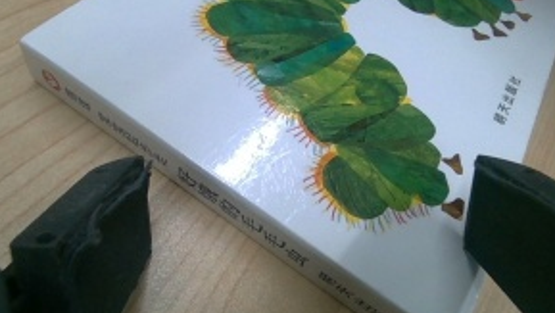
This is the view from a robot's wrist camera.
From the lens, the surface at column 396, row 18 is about 14.1 centimeters away.
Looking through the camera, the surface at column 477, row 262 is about 8.9 centimeters away.
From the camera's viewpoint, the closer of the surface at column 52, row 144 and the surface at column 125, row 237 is the surface at column 125, row 237.
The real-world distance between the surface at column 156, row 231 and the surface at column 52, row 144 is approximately 3.7 centimeters.
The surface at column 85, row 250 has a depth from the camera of 6.3 centimeters.
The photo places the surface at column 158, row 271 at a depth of 10.0 centimeters.
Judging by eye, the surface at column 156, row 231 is 10.5 centimeters from the camera.
